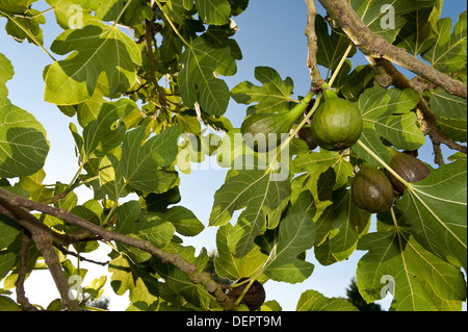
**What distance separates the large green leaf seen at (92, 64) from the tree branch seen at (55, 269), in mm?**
361 millimeters

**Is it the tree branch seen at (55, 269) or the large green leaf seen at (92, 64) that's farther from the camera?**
the large green leaf

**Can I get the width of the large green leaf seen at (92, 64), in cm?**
16.1 centimeters

